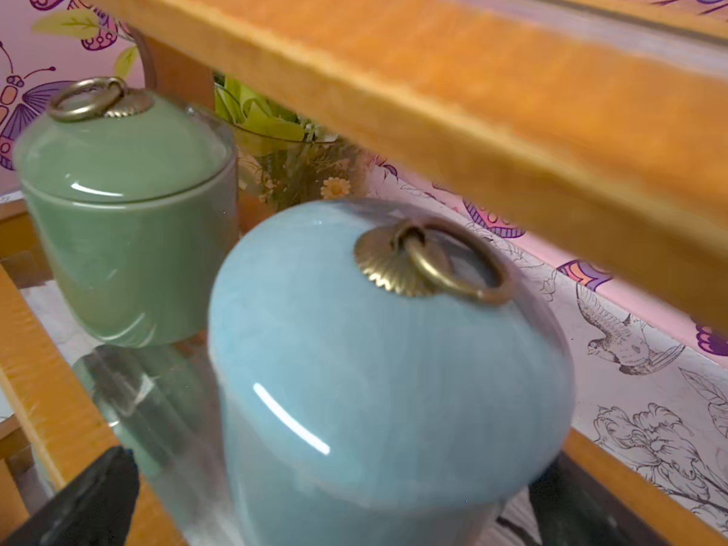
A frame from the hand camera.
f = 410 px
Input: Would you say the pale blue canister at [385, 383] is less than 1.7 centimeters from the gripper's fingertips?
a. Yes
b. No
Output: b
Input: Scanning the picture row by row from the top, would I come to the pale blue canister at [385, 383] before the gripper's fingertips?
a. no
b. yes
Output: b
